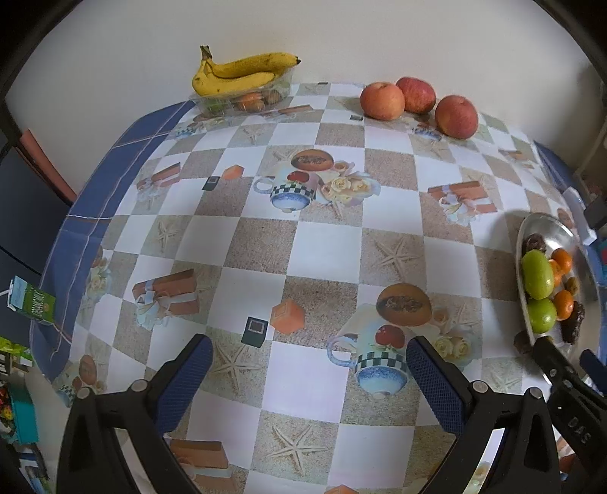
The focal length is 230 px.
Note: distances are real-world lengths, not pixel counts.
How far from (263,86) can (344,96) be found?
15.3 centimetres

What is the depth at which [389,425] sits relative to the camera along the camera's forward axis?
0.15 m

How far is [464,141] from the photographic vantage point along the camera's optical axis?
0.28 m

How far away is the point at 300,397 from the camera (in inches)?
6.57

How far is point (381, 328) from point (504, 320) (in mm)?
141

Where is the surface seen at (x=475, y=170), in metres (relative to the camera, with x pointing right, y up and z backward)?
(0.233, 0.134, -0.241)

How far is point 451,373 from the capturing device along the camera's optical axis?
71mm

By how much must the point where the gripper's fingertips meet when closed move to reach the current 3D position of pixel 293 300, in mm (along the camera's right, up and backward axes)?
(-12, 6, -71)

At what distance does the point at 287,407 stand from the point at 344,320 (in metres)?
0.09

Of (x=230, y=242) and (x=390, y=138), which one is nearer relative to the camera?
(x=230, y=242)

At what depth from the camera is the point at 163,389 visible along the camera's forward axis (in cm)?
6.2

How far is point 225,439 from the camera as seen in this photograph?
15.3 cm

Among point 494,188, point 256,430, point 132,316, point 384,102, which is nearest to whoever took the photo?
point 256,430

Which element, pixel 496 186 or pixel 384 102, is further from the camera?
pixel 384 102

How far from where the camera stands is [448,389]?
0.07 meters

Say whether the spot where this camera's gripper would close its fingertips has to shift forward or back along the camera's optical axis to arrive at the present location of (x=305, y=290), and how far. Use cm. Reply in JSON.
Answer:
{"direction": "forward", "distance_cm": 7.4}

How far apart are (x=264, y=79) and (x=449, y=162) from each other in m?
0.32

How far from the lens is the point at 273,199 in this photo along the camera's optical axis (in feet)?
0.82

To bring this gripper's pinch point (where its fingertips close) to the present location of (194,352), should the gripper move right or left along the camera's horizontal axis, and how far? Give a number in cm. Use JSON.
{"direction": "left", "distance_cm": 4.8}

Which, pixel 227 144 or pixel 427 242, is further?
pixel 227 144

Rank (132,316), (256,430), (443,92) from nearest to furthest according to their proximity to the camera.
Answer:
(256,430) → (132,316) → (443,92)

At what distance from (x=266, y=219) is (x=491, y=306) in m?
0.25

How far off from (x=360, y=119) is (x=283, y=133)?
12.2 cm

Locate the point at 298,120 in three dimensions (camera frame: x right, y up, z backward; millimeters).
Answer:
(-14, 227, -310)

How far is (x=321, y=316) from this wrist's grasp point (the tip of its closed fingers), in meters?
0.06

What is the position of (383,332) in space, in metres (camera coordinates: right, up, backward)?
(0.064, -0.055, -0.183)

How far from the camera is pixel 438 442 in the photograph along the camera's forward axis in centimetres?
13.5
